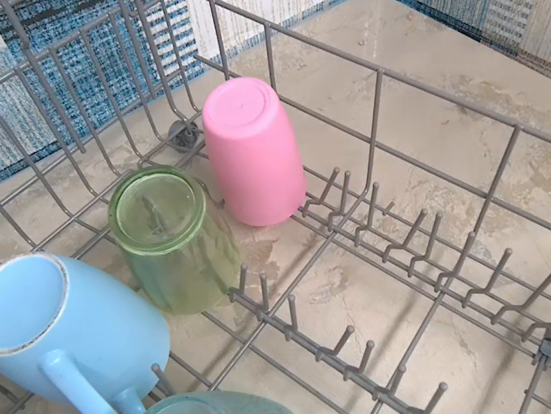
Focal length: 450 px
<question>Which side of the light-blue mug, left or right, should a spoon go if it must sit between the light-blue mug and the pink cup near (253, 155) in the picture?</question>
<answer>right</answer>
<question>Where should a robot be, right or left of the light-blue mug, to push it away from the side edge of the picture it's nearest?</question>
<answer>left</answer>
